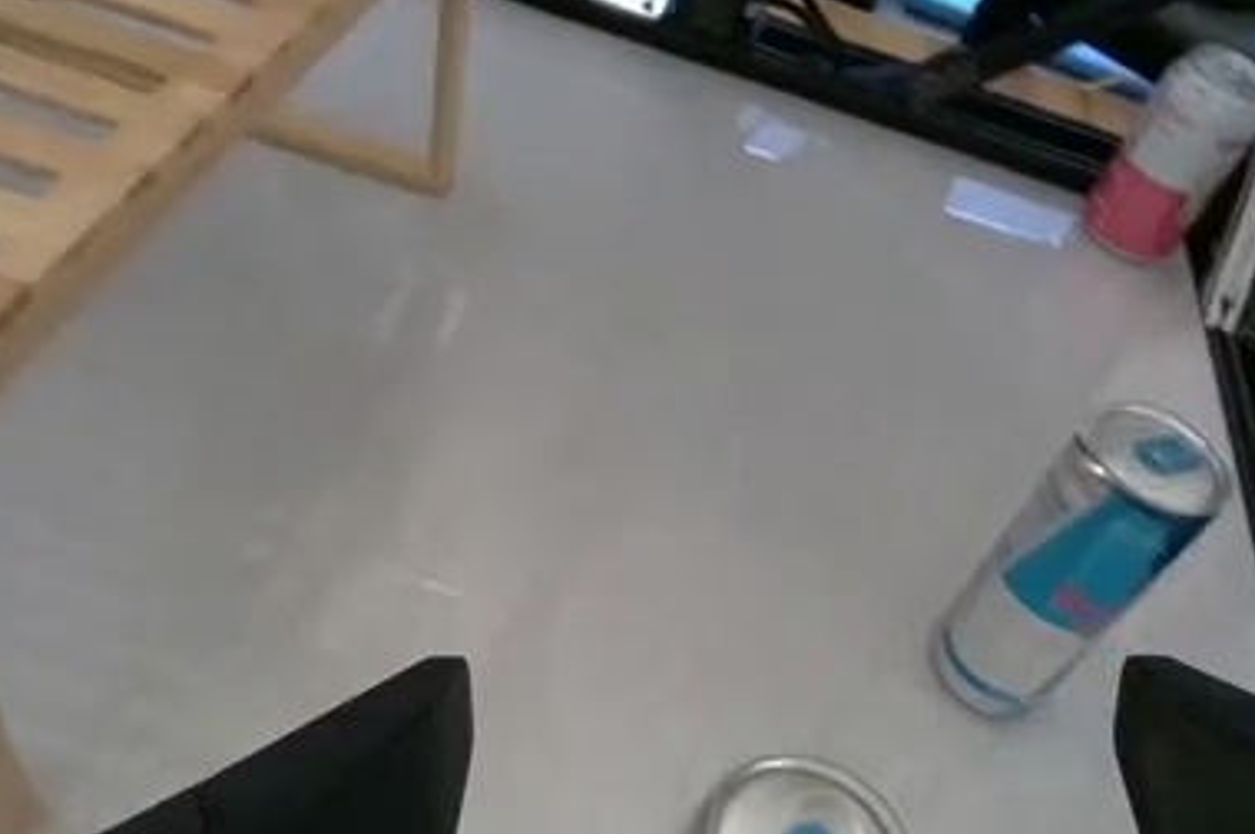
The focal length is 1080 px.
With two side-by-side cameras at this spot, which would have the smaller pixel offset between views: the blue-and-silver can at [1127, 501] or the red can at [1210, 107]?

The red can

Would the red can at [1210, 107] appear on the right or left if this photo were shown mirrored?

Left

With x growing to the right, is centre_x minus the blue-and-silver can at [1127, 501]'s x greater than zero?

No

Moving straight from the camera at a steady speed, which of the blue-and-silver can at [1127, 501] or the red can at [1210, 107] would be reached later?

The red can

